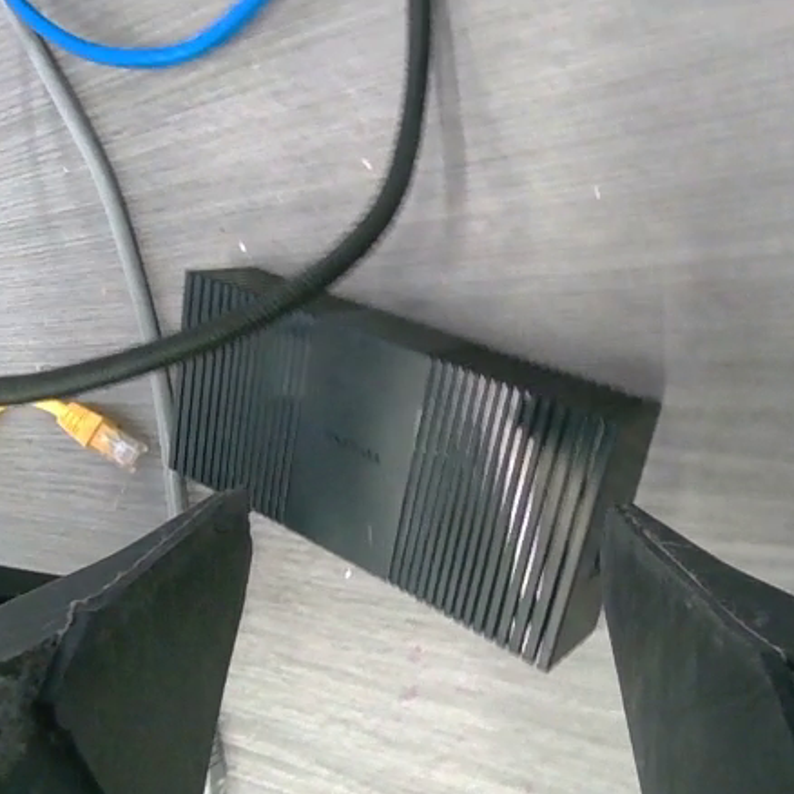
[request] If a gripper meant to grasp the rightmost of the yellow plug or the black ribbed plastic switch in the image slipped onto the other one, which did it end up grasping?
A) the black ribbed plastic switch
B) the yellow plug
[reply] B
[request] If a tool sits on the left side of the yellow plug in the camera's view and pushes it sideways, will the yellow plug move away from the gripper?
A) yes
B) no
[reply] B
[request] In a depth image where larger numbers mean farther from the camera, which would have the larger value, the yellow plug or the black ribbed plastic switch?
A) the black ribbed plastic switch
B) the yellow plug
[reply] B
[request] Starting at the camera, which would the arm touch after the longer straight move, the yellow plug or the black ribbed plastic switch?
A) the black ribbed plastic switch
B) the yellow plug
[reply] B
